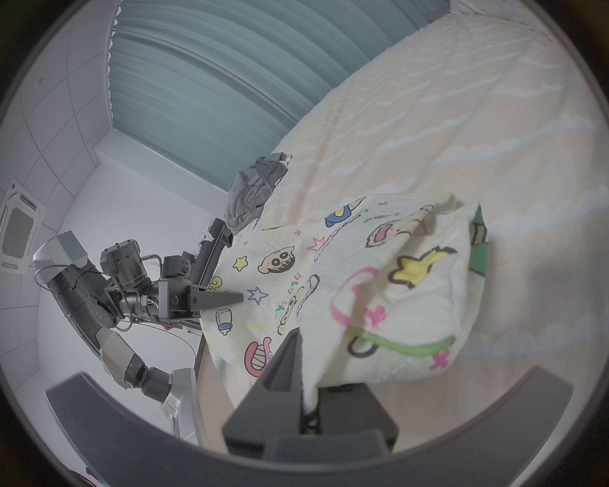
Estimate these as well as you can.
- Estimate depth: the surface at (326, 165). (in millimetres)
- 316 millimetres
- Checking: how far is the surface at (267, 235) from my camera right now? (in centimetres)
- 27 centimetres
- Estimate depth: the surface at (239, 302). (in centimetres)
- 20 centimetres
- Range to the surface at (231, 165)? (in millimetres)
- 1881 millimetres
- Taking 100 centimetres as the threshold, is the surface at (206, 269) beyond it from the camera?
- yes
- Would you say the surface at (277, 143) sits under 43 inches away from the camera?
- no
